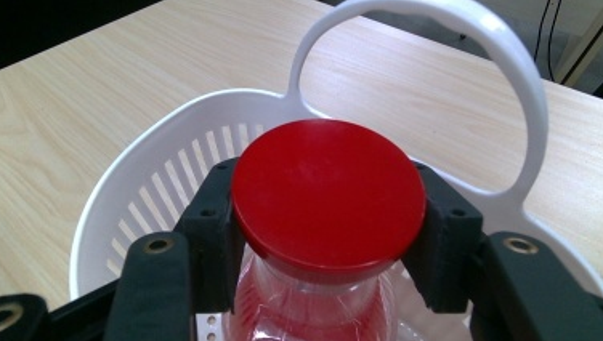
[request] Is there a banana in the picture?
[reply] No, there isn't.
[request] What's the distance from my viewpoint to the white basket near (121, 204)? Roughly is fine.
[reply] 126 millimetres.
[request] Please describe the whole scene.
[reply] A dark gripper holds a clear container with a round red lid, seen from above. Behind and below it is a white plastic basket with slotted sides and a looped handle. The basket sits on a table with a light wood-grain surface, and some dark cables are visible in the upper right corner.
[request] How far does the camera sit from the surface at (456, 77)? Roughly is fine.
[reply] 334 millimetres.
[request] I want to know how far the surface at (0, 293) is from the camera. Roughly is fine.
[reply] 193 millimetres.
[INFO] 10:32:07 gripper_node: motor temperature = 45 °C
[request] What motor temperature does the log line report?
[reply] 45 °C
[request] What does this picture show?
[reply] A black gripper is holding a clear container with a red lid over a white plastic basket on a light wood-look table.
